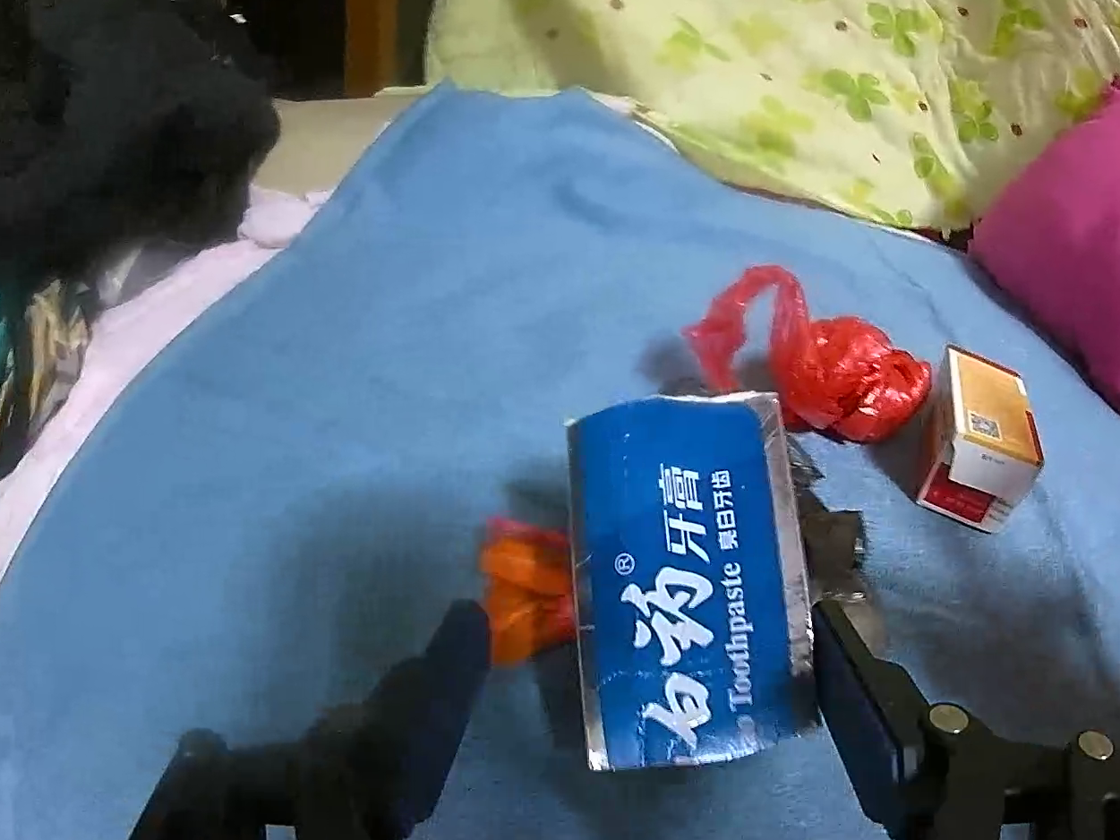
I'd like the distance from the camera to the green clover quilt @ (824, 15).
60.0 centimeters

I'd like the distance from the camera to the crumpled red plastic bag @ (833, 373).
23.7 centimeters

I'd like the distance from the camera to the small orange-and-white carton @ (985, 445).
19.7 centimeters

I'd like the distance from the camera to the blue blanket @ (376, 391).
24.3 centimeters

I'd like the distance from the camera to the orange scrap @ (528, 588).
16.6 centimeters

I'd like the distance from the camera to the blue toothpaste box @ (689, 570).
10.8 centimeters

